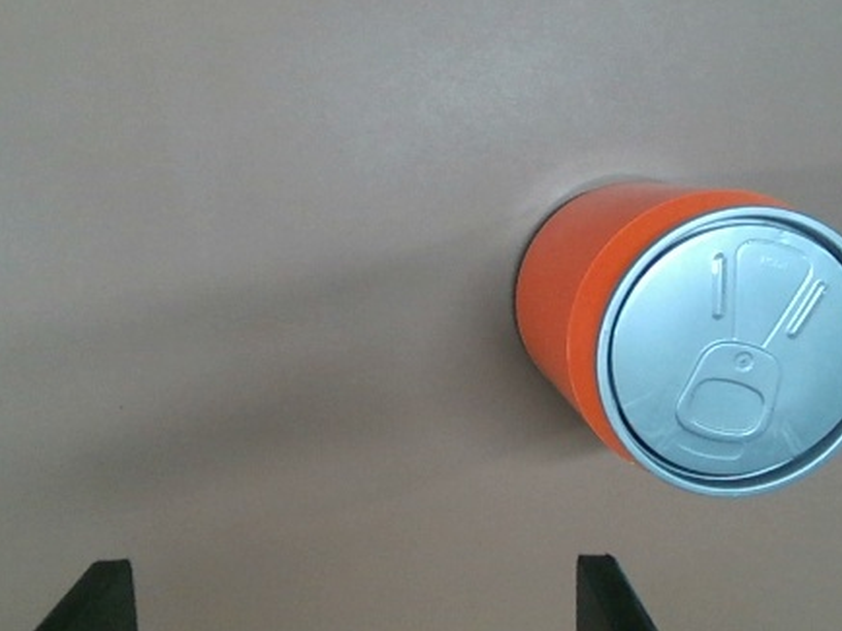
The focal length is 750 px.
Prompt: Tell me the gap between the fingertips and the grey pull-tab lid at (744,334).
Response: around 32.5 cm

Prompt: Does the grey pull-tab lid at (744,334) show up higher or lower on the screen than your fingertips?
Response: higher

